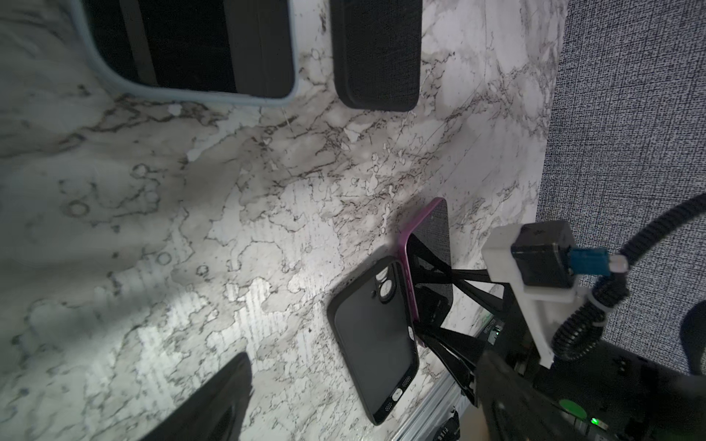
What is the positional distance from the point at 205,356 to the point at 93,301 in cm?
5.2

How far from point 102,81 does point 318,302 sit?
0.465 feet

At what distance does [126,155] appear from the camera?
0.307 ft

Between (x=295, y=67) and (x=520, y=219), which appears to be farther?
(x=520, y=219)

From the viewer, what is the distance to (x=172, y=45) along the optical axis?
8.9cm

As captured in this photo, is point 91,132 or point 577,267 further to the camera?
point 577,267

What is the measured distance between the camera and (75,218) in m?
0.088

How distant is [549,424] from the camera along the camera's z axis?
6.0cm

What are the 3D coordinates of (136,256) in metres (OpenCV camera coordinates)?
(-0.092, 0.012, 0.101)

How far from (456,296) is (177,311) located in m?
0.304

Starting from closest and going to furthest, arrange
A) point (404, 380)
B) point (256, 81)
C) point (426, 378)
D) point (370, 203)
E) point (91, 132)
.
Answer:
1. point (91, 132)
2. point (256, 81)
3. point (370, 203)
4. point (404, 380)
5. point (426, 378)

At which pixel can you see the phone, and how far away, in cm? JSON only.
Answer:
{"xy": [431, 232], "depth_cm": 23.5}

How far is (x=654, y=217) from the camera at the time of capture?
47.3cm

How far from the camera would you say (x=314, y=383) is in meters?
0.181

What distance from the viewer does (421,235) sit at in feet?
0.733

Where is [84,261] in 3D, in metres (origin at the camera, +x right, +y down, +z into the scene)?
(-0.103, 0.012, 0.091)

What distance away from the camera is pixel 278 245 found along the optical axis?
0.142m

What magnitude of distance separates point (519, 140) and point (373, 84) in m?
0.337
